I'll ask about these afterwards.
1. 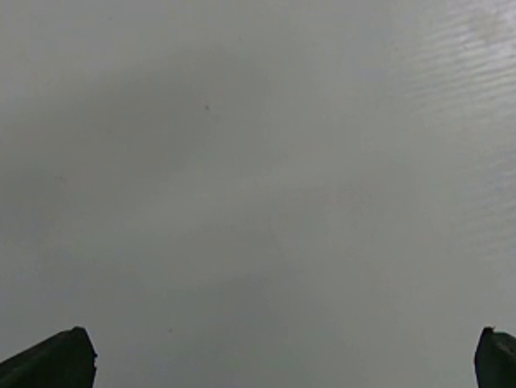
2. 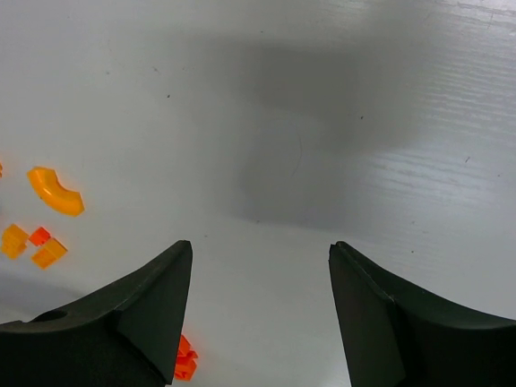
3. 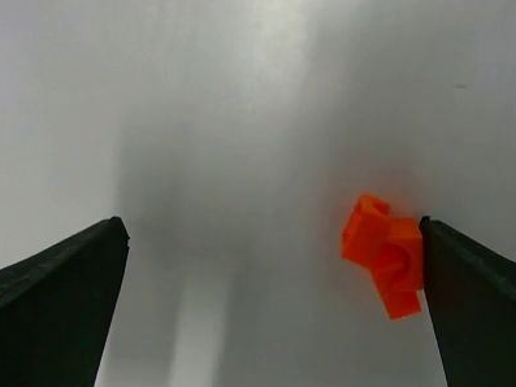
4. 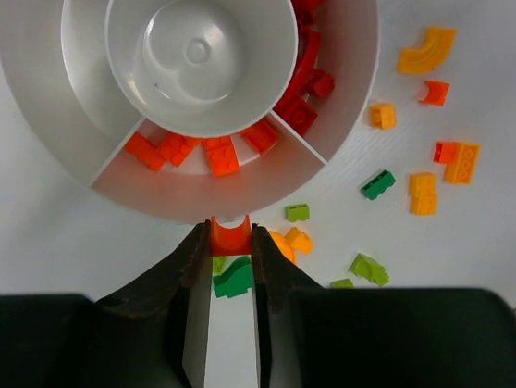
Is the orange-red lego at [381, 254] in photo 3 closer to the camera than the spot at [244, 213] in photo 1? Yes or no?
yes
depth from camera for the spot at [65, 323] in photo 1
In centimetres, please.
28.8 centimetres
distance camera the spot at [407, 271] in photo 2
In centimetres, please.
20.2 centimetres
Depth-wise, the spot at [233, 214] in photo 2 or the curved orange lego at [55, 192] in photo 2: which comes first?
the spot at [233, 214] in photo 2
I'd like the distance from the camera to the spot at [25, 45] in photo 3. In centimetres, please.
15.1 centimetres
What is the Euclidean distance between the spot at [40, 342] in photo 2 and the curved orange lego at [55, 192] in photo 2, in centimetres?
23.6 centimetres
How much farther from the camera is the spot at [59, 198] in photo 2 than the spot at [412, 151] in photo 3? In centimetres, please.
11.3 centimetres
